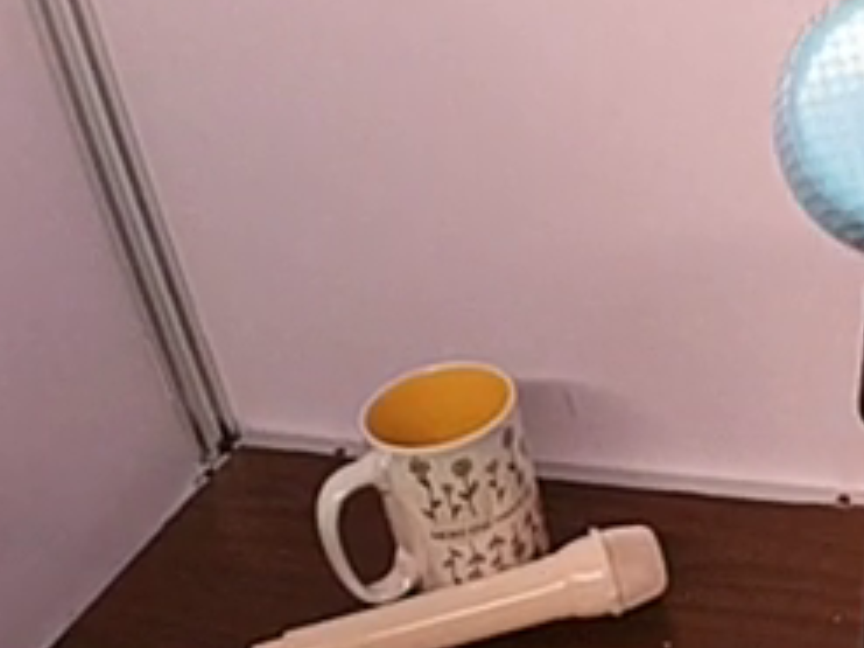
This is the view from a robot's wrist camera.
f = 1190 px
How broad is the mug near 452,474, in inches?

about 4.5 inches

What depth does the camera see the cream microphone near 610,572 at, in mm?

about 624 millimeters

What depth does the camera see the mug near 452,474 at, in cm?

about 62.5 centimeters

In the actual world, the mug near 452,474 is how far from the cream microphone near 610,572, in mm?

about 99 millimeters

